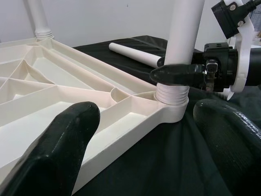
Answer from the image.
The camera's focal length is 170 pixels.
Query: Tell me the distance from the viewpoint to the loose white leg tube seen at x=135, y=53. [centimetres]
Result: Close to 44.7 cm.
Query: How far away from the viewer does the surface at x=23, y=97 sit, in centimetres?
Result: The depth is 21.2 cm.
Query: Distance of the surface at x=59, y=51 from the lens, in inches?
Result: Roughly 17.2 in from the viewpoint.
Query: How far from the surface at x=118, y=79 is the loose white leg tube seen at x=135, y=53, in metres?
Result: The distance is about 0.171 m.
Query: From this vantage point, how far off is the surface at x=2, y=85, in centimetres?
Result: Approximately 24.6 cm.
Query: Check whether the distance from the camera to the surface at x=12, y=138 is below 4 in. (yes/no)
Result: no
